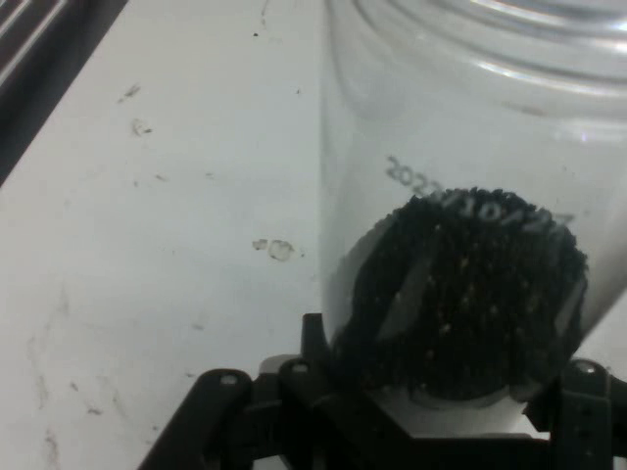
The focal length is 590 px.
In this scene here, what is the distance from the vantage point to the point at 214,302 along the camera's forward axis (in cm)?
27.5

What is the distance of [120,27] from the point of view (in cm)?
42.3

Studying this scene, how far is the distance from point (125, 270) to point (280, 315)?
80 millimetres

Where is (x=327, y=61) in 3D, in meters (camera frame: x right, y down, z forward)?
(0.009, -0.114, 0.389)

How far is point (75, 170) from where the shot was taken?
332mm

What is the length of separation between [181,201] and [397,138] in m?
0.13

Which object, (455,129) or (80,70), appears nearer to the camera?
(455,129)

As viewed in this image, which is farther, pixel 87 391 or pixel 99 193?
pixel 99 193

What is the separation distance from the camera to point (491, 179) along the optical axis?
1.070 feet

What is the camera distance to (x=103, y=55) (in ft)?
1.32

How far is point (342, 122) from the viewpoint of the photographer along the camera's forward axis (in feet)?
1.16

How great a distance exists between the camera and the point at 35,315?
273mm

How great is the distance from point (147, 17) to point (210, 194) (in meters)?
0.19

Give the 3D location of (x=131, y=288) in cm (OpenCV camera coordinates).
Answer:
(-8.6, 2.6, 28.1)

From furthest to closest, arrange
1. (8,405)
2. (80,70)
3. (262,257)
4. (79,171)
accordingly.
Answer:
(80,70) → (79,171) → (262,257) → (8,405)

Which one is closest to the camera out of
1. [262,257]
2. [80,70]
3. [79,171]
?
[262,257]

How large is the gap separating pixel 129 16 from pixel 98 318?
258 millimetres

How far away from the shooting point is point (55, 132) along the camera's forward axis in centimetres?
35.4

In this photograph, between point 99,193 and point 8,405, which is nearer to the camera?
point 8,405

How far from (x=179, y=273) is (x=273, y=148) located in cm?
9.8

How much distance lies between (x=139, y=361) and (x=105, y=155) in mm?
138

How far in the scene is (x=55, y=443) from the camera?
0.769 ft

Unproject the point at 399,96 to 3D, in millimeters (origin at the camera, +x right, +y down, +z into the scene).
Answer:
(51, -83, 355)
